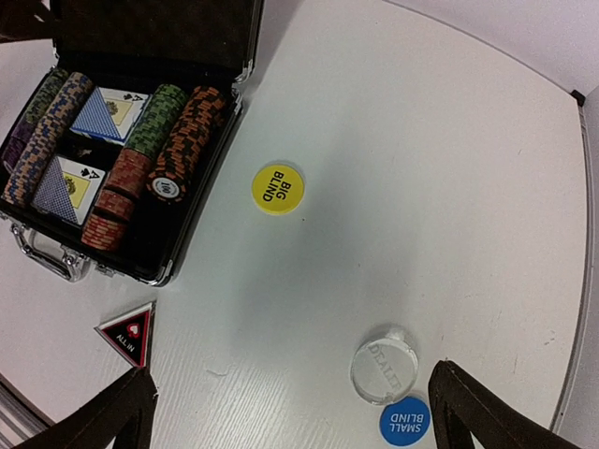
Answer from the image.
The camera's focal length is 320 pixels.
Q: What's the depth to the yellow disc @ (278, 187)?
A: Somewhere near 30.8 centimetres.
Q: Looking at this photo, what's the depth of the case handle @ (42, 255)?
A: Estimated at 28.0 centimetres.
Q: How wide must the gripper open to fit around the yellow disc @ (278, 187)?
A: Somewhere near 5.1 centimetres.
